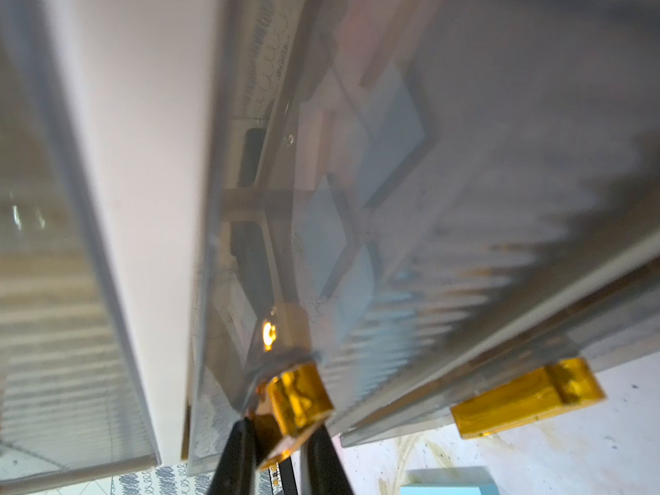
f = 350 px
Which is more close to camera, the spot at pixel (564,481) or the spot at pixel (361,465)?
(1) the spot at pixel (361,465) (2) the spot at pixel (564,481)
2
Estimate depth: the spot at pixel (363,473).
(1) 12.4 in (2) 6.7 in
1
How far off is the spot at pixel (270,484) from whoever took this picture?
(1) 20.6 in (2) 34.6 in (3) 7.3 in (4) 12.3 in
4
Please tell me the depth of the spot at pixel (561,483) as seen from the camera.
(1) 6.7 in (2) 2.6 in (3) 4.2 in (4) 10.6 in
1
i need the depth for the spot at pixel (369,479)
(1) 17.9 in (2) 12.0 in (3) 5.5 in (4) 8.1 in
2
